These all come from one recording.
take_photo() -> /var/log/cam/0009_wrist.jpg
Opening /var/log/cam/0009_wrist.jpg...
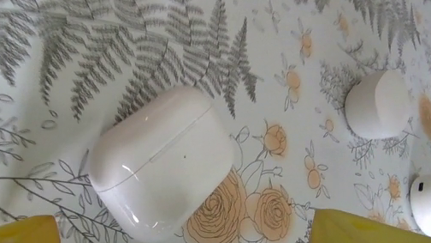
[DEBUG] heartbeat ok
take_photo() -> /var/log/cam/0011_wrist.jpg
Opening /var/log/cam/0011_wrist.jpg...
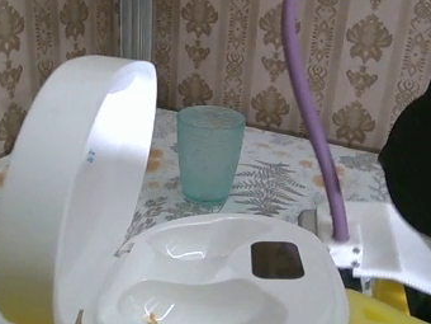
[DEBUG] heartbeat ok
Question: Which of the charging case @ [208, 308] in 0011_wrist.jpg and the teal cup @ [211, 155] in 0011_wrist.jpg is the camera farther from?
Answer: The teal cup

